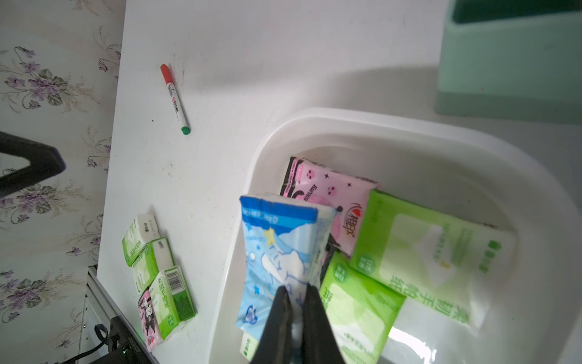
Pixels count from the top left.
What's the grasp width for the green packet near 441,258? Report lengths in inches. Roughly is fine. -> 2 inches
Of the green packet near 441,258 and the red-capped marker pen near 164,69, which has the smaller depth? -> the green packet
